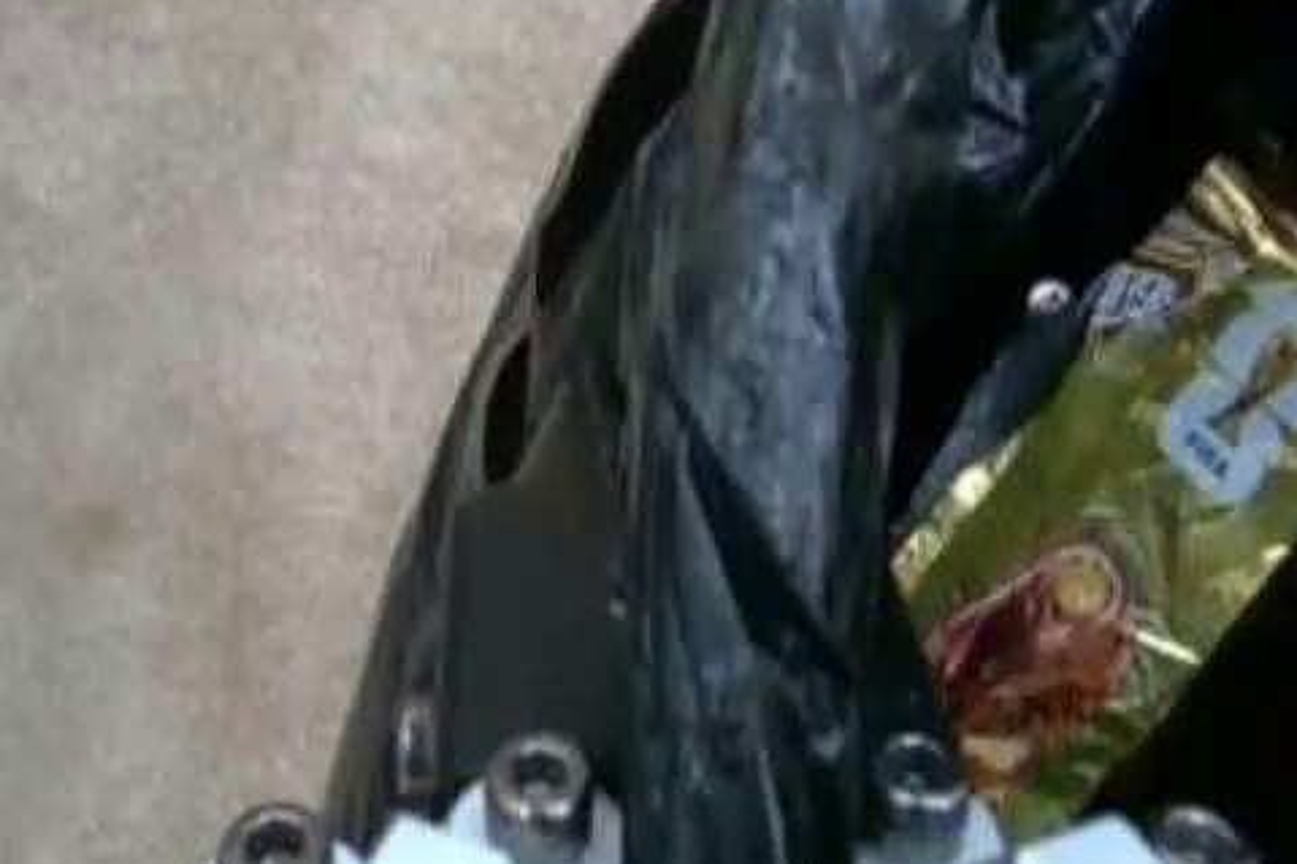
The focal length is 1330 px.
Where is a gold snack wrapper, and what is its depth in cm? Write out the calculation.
Pixel: (1084, 559)
Opposite edges: (1025, 425), (1252, 596)
Apparent span = √((1252 - 1025)² + (596 - 425)²) = 284 px
Real span ≈ 4.7 cm
Depth = focal length × real span / apparent span = 1330 × 4.7 / 284 = 22.0 cm
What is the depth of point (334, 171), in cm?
57.8
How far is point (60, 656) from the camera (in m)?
0.447
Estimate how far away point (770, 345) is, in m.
0.105
